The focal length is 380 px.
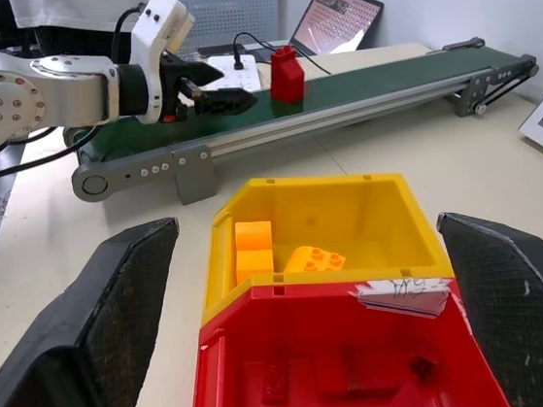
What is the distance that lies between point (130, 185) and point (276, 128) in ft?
0.57

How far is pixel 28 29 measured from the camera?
2.474ft

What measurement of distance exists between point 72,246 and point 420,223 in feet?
1.09

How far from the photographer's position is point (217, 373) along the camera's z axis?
0.733 feet

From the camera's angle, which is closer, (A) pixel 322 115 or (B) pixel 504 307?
(B) pixel 504 307

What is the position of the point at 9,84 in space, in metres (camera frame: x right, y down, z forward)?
(-0.203, -0.093, 0.289)

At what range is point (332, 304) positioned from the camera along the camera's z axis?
24.0 centimetres

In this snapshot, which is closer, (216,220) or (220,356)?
(220,356)

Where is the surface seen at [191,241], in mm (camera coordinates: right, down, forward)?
(-81, 39, 392)

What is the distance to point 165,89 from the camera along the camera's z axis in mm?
389

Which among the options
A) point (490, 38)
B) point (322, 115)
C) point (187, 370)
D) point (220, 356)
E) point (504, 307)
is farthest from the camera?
point (490, 38)

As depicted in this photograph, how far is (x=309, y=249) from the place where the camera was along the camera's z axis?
1.048ft

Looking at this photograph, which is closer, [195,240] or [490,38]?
[195,240]

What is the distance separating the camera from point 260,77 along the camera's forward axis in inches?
29.55

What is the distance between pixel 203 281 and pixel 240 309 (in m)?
0.12

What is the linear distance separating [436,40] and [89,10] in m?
0.79

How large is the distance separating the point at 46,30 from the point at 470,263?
38.44 inches

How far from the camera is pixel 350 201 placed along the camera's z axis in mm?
354

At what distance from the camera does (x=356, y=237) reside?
15.08 inches

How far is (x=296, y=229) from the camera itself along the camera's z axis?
37.0cm

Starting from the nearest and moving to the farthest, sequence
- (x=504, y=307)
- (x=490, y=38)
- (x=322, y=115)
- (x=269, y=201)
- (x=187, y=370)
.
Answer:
(x=504, y=307), (x=187, y=370), (x=269, y=201), (x=322, y=115), (x=490, y=38)

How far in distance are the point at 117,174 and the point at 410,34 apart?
2.927 ft

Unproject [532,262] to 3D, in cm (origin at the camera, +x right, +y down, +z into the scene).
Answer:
(4.7, 1.1, 6.8)
